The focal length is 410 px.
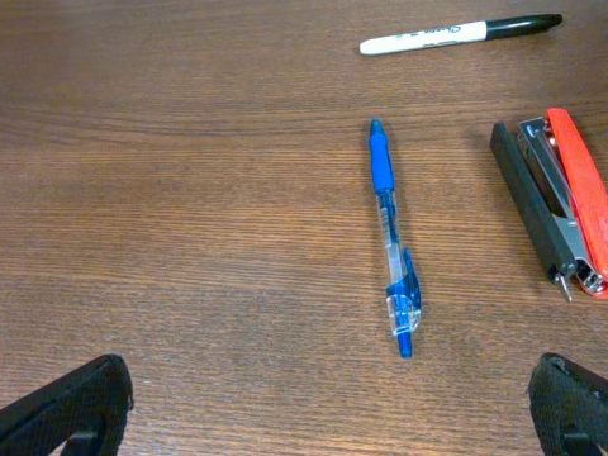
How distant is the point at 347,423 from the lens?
6.97 inches

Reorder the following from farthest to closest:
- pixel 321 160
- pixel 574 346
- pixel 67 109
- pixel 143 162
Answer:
pixel 67 109, pixel 143 162, pixel 321 160, pixel 574 346

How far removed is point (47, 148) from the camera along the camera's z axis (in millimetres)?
313

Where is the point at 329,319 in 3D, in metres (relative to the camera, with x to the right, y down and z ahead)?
(0.013, 0.045, 0.203)

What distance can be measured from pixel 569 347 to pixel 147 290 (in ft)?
0.699

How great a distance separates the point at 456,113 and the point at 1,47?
41.7 cm

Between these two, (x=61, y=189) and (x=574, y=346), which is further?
(x=61, y=189)

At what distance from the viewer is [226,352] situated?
0.205 m

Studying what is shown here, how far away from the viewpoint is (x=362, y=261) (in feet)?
0.703

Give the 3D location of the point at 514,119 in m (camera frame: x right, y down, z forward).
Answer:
(0.128, -0.066, 0.240)

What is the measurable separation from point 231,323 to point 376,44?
0.213 metres

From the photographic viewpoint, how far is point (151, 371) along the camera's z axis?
0.209 metres

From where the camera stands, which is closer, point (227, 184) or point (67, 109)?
point (227, 184)

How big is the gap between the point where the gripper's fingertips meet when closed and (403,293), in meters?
0.104

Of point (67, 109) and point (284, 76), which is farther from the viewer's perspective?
point (67, 109)

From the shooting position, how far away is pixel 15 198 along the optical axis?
0.962 feet

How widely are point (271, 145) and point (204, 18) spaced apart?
172 millimetres

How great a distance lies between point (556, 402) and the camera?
8.1 cm

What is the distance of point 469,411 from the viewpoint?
169mm

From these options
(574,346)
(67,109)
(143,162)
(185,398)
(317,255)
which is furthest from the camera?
(67,109)

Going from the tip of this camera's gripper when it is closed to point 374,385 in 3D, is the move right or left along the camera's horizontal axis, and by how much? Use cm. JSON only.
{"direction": "right", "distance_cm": 2.5}

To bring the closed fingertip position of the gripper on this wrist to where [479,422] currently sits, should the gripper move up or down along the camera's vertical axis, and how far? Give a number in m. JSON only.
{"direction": "down", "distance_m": 0.048}

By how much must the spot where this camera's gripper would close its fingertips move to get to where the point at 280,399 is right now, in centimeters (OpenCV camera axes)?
(-1.7, 4.5, 9.4)

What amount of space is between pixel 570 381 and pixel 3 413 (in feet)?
0.331

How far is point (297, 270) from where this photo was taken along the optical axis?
0.220 metres

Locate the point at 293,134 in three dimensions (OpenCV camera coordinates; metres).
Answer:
(-0.006, -0.061, 0.270)

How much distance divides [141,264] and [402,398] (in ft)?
0.527
